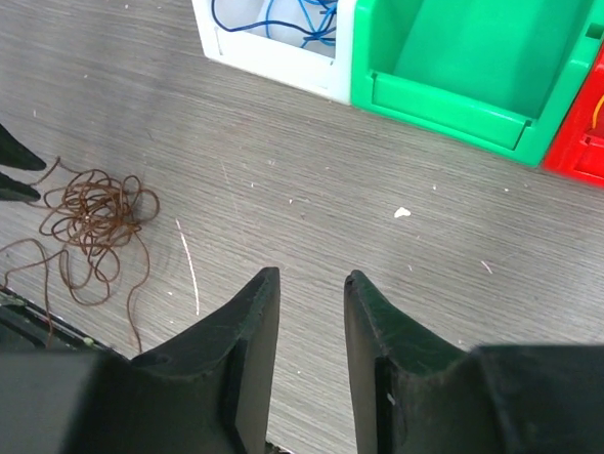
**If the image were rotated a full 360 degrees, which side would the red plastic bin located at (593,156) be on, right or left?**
Right

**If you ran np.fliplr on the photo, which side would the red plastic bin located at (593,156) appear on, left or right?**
Left

